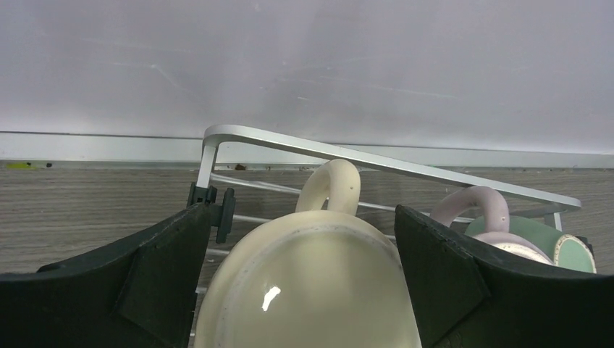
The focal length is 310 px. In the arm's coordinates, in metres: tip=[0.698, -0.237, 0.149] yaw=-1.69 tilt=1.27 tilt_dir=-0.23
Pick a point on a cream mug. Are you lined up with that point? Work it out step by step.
Cream mug: at (308, 290)
Going straight down, the gripper lands at: (255, 248)
Offset right in the picture ≈ -0.004 m
Offset up in the picture ≈ -0.035 m
Picture right, in the arm's axes = (cos(yaw), sin(yaw)) = (cos(-1.69), sin(-1.69)) = (-0.119, -0.993)
Picture up, in the arm's axes = (-sin(yaw), cos(yaw)) = (0.993, -0.119)
Move = offset right × picture right + offset up × picture up = -0.004 × (-0.119, -0.993) + (-0.035) × (0.993, -0.119) = (-0.034, 0.008) m
Goal = tip + move = (0.698, -0.237) + (-0.034, 0.008) = (0.664, -0.229) m
Distance to move = √((-0.034)² + 0.008²) = 0.035 m
Lined up (within 0.02 m)? 0.035 ≥ 0.02, so no
